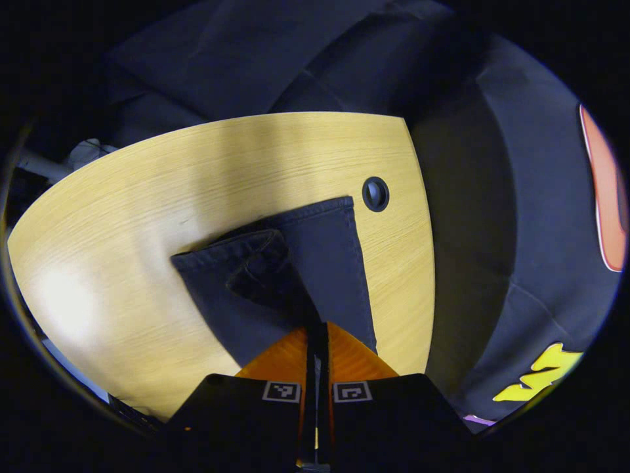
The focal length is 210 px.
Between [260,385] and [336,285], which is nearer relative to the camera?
[260,385]

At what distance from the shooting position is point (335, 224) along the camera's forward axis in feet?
0.844

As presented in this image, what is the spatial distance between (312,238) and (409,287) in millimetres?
248

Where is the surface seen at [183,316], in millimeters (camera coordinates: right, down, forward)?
(-145, 98, 181)

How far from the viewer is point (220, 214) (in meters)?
0.198

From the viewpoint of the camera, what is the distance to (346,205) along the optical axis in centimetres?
26.3

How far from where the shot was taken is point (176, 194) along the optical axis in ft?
0.567

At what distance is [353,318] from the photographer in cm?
29.2

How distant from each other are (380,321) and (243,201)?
31.8 centimetres

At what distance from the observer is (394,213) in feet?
1.053

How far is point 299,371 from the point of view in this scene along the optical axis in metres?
0.081

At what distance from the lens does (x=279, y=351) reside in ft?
0.334

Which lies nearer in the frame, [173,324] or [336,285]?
[173,324]

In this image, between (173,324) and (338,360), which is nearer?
(338,360)

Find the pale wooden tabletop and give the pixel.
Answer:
(120, 216)

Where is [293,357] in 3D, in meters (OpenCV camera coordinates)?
(-0.012, 0.073, 0.095)

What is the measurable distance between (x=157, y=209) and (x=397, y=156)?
0.357m

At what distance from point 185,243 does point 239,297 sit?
0.270 feet
